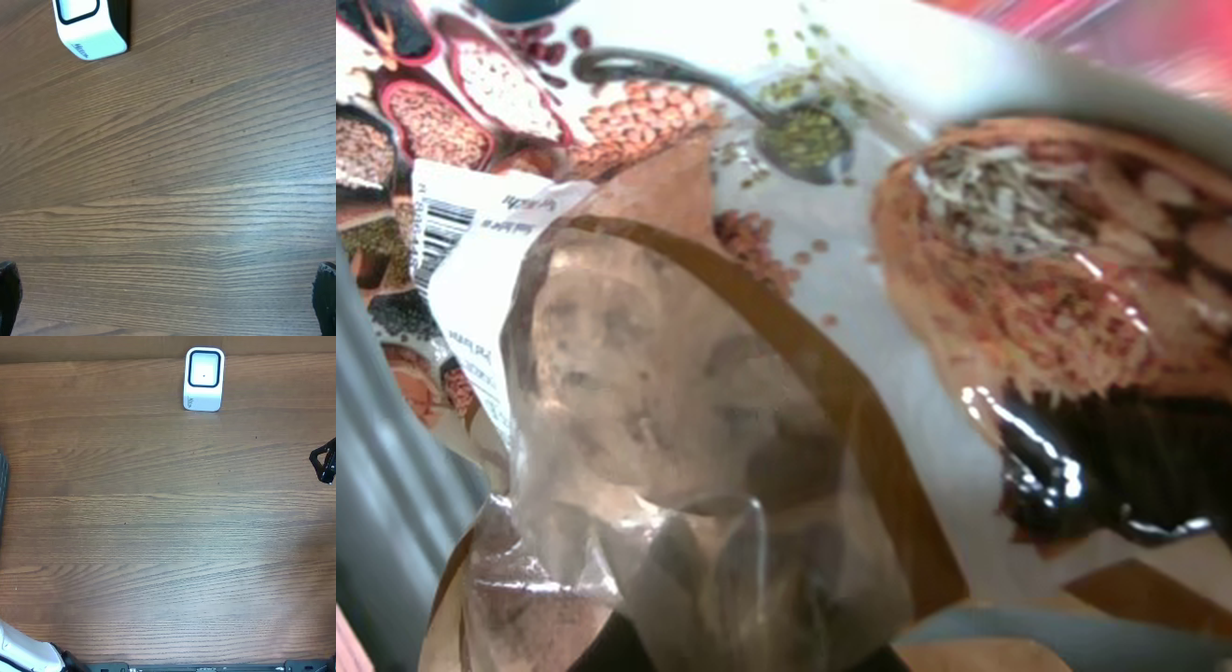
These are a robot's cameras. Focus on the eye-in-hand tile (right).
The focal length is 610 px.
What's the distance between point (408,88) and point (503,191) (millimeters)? 28
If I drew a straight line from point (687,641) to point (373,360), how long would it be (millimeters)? 151
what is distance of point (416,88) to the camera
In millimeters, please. 120
